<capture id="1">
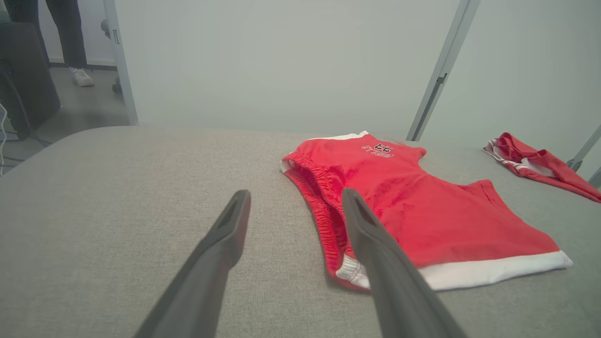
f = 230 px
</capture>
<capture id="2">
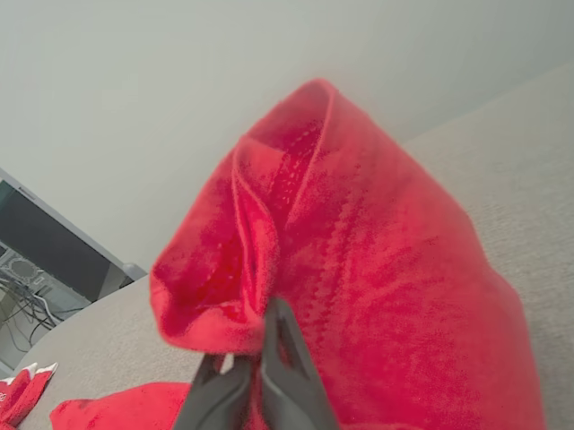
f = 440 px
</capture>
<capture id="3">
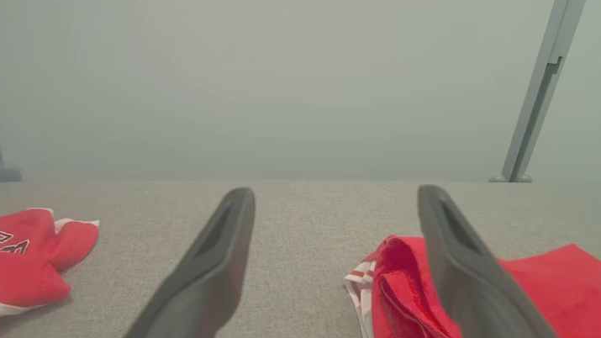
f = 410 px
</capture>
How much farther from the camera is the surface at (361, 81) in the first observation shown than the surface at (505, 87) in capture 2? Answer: 14.0 centimetres
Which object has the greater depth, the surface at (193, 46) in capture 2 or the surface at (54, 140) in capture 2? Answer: the surface at (54, 140) in capture 2
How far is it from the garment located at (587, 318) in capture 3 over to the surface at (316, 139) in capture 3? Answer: 58.3 centimetres
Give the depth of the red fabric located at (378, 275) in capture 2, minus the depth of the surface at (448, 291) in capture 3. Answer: 3.7 centimetres
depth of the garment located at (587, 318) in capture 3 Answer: 22.3 centimetres
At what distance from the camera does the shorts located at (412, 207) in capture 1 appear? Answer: 30.3 centimetres
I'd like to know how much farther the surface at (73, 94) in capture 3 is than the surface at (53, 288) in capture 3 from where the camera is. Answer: 42.7 centimetres
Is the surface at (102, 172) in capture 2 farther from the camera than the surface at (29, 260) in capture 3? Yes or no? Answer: yes
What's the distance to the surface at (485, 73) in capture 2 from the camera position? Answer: 59.8 centimetres
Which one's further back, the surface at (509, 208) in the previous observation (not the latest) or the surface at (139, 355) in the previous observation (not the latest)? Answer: the surface at (139, 355) in the previous observation (not the latest)
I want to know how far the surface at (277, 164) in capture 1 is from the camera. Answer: 34.9 centimetres
